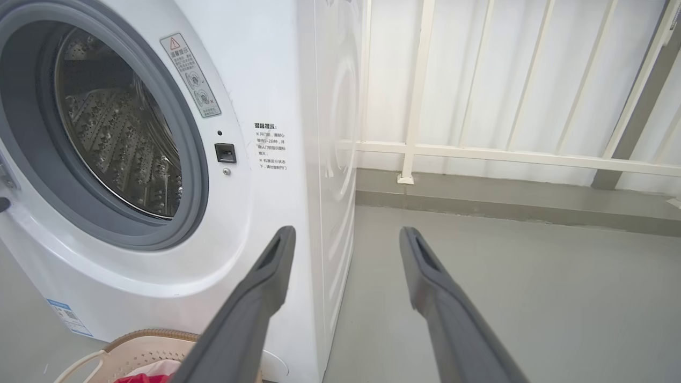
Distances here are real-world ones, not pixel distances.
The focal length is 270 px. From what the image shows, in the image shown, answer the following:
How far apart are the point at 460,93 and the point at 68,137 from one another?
126.0 centimetres

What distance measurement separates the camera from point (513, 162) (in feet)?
4.16

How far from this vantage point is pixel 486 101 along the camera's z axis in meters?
1.15

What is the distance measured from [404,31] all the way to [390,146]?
1.478ft

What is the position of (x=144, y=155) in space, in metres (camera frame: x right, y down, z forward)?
(-0.522, -0.096, 0.693)

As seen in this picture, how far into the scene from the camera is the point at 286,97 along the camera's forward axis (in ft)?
0.83

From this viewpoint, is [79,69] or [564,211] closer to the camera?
[79,69]

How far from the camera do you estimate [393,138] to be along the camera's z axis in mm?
1263

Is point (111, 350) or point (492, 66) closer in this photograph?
point (111, 350)

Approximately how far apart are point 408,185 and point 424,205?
0.430 ft

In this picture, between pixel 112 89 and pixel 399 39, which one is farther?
pixel 399 39

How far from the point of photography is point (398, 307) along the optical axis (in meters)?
0.69

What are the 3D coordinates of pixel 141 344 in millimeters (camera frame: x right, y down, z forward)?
(-370, 283, 451)

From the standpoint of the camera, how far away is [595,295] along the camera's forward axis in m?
0.72

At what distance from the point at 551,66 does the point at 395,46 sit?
613 millimetres

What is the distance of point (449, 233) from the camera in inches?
39.88

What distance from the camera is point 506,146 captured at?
1149 mm
